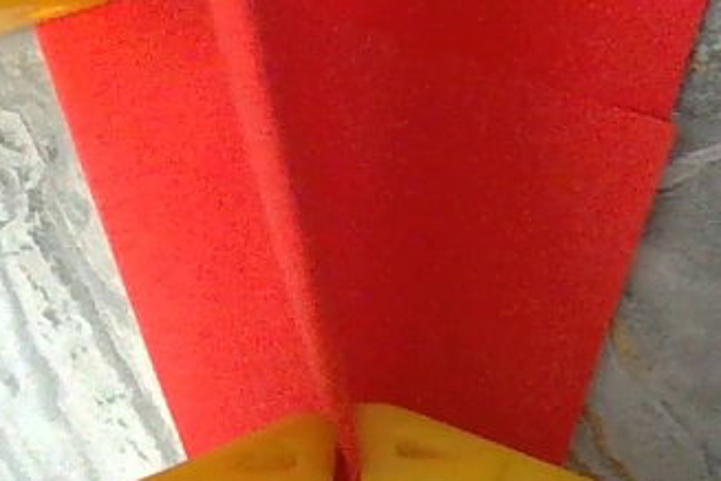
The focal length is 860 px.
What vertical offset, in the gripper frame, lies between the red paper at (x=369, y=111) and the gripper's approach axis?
Up 1.2 inches
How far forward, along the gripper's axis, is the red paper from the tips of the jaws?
Approximately 0.8 inches
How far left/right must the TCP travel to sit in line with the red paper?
Right 0.1 inches
